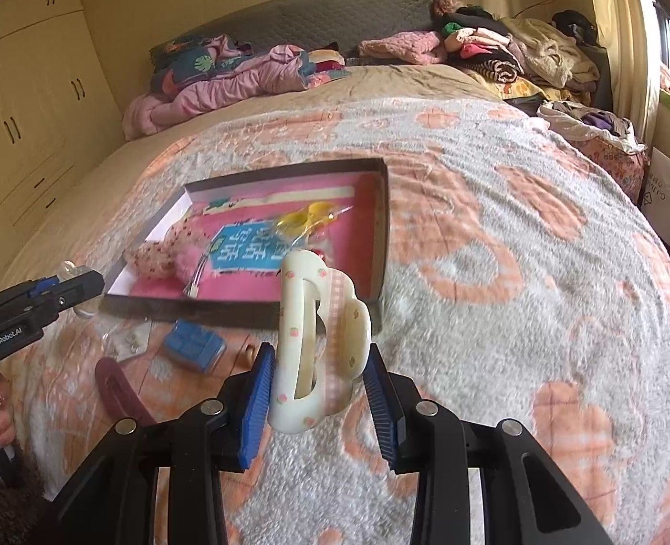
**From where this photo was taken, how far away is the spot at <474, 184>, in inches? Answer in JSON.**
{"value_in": 13.0}

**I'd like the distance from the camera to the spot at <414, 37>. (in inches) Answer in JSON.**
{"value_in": 45.4}

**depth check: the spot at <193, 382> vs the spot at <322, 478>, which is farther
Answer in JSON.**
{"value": "spot at <193, 382>"}

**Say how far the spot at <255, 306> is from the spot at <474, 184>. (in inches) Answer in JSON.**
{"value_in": 11.7}

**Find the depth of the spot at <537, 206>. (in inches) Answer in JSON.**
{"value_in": 11.2}

